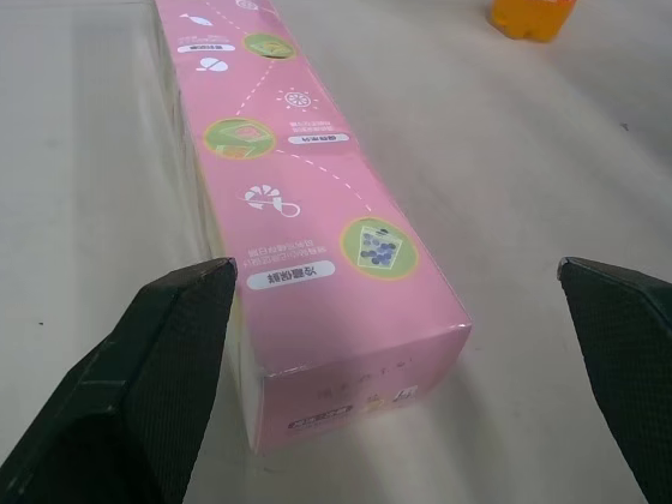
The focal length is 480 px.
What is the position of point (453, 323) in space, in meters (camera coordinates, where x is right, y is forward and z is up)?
(0.029, 0.117, -0.018)

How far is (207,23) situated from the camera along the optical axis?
0.203m

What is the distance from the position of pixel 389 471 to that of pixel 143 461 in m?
0.085

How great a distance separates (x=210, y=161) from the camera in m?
0.146

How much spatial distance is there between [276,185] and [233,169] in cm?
1.4

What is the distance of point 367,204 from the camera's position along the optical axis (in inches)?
5.56

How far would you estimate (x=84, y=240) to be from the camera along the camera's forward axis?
0.171 metres

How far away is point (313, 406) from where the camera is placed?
11.9 centimetres

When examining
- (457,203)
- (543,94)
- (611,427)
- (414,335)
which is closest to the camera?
(611,427)

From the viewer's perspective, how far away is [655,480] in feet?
0.222

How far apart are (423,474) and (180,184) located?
0.138 meters

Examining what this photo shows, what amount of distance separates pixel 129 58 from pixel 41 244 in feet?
0.428

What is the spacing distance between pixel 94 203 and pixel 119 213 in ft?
0.038

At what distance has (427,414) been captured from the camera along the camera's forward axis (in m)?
0.141

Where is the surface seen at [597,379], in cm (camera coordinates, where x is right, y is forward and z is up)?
(4.9, 8.6, -2.4)

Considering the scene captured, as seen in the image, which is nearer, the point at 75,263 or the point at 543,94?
the point at 75,263

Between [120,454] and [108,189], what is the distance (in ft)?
0.494

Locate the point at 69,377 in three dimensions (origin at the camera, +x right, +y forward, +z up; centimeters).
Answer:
(-3.5, 6.3, -1.6)

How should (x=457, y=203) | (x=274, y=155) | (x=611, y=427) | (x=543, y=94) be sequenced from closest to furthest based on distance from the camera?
1. (x=611, y=427)
2. (x=274, y=155)
3. (x=457, y=203)
4. (x=543, y=94)

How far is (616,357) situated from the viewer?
0.078m

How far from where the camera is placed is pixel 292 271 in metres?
0.121

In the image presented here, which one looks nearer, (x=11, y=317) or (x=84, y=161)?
(x=11, y=317)

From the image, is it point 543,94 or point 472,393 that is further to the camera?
point 543,94
